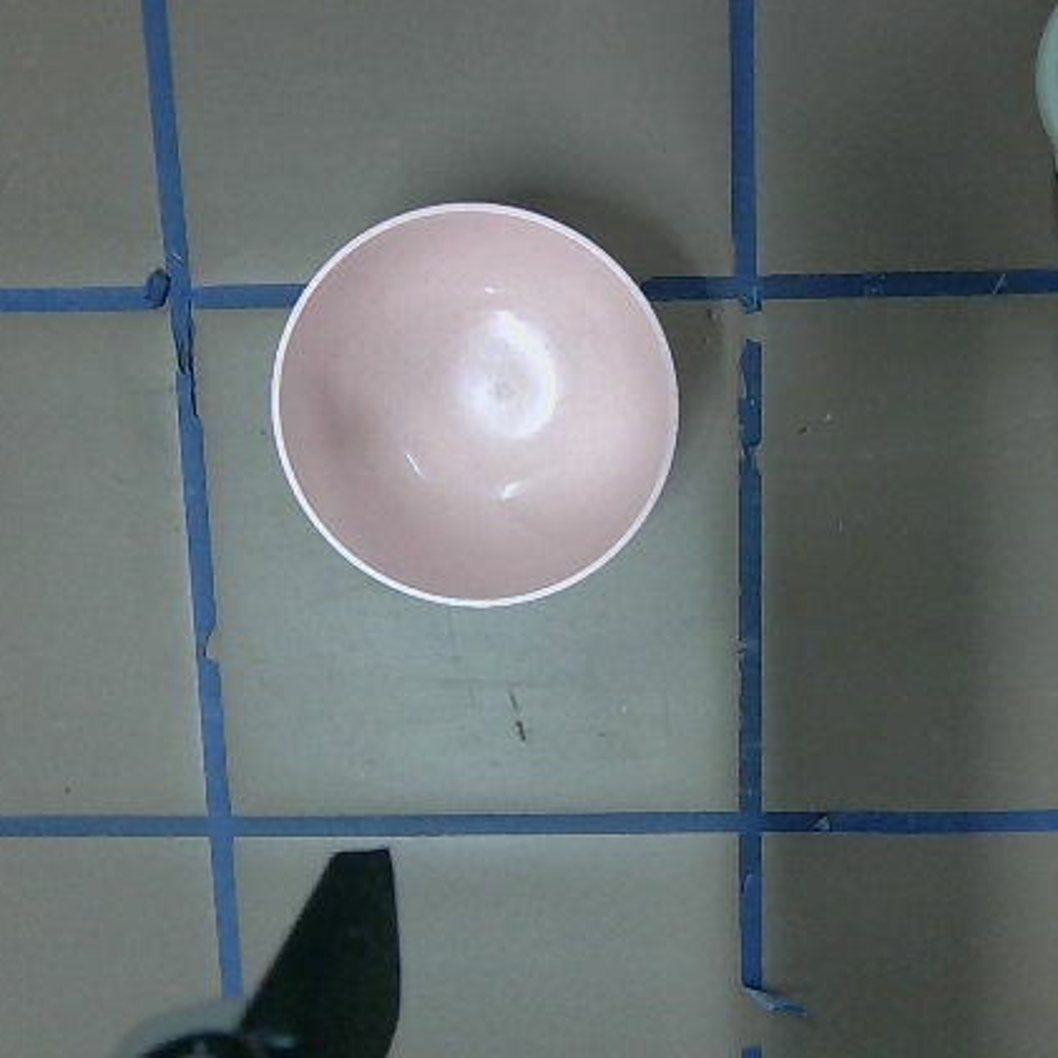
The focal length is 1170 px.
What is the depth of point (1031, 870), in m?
0.525
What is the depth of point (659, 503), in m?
0.502
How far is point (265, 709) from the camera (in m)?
0.521
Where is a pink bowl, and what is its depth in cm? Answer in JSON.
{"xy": [476, 393], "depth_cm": 48.6}
